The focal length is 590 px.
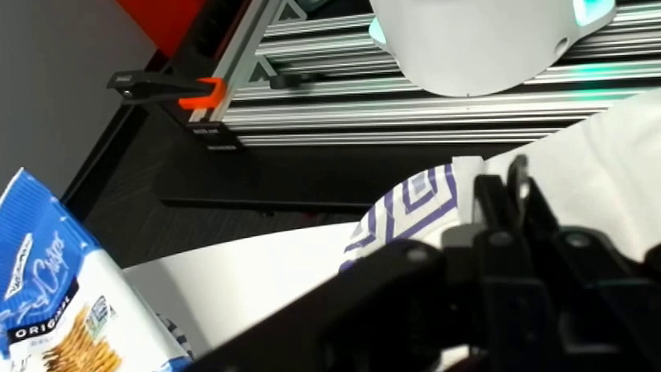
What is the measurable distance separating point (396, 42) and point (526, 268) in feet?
1.035

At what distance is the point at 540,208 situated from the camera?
14.2cm

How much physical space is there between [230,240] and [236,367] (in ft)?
1.321

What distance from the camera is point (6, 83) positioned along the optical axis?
1.658 m

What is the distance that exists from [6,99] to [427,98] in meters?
1.564

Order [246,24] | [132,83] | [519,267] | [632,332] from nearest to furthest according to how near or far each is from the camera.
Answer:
[632,332]
[519,267]
[132,83]
[246,24]

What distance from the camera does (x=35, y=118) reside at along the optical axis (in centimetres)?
173.9

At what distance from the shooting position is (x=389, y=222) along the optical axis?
15.18 inches

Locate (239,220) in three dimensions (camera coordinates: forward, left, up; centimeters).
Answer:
(49.6, 7.3, -2.8)

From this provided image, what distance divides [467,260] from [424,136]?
30.9 cm

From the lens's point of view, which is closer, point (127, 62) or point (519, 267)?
point (519, 267)

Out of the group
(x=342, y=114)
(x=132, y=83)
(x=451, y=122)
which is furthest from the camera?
(x=132, y=83)

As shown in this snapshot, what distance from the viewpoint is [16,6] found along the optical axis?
1656 millimetres

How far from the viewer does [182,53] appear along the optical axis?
23.18 inches

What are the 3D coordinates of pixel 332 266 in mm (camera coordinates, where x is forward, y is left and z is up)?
(418, -2, -56)

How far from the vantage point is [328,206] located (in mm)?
449

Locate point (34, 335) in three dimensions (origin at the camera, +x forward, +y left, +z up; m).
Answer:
(0.404, 0.186, -0.094)

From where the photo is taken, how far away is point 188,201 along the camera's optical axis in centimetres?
52.2

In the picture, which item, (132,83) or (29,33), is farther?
(29,33)

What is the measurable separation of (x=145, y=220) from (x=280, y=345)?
5.776 ft

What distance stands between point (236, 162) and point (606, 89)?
306mm

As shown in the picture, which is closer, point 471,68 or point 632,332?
point 632,332

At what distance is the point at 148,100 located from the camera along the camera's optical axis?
54.2 cm
